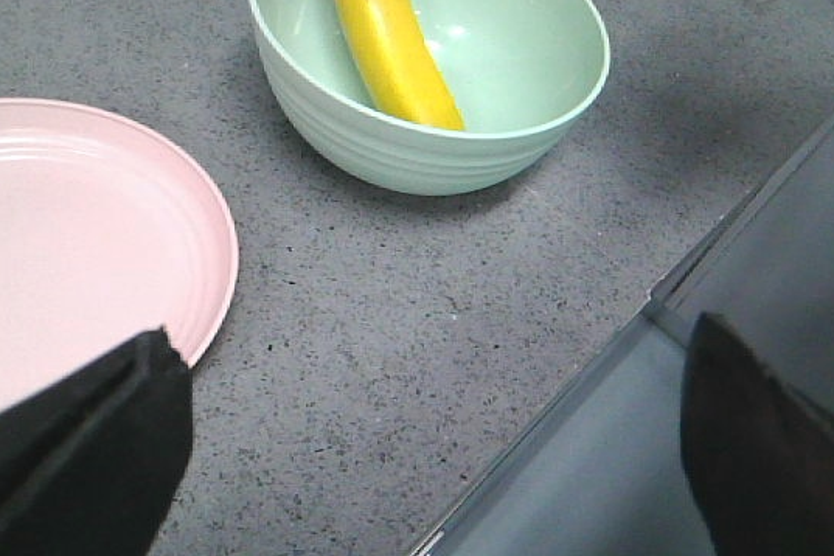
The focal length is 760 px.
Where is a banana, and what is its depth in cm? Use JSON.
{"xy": [401, 75], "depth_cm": 43.3}
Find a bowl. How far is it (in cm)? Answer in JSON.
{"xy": [514, 36], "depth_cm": 48.6}
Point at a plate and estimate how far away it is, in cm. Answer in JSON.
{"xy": [101, 238], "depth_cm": 37.8}
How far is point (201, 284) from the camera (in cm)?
36.8
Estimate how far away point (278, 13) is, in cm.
42.8
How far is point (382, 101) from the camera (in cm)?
43.9
